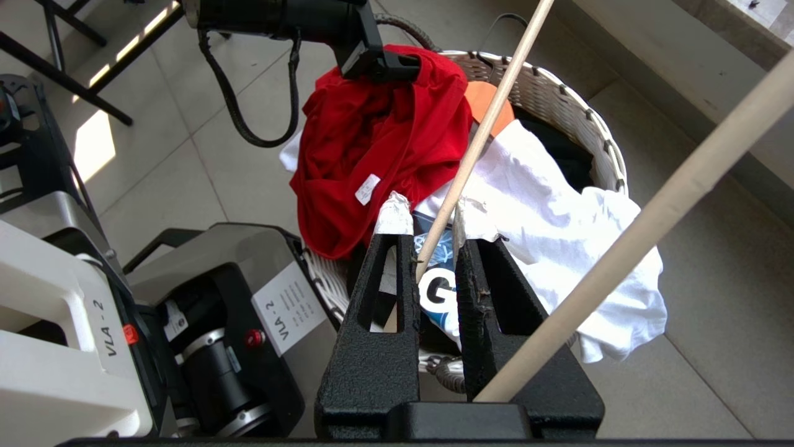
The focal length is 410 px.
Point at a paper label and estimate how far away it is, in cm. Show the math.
Position in the image: (290, 312)
Endpoints: (271, 280), (303, 337)
Span in pixels = √((303 - 271)² + (337 - 280)²) = 65 px
True span ≈ 9.7 cm
Depth = focal length · true span / span in pixels = 410 · 9.7 / 65 = 61.2 cm
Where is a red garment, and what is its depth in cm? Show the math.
Position in the image: (387, 129)
Endpoints: (297, 196), (461, 69)
Span in pixels = √((461 - 297)² + (196 - 69)²) = 207 px
True span ≈ 21.7 cm
Depth = focal length · true span / span in pixels = 410 · 21.7 / 207 = 43.0 cm
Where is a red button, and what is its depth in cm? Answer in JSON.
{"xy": [131, 333], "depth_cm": 45.6}
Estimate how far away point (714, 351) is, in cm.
58.9
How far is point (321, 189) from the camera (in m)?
0.419
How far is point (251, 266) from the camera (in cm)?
61.4
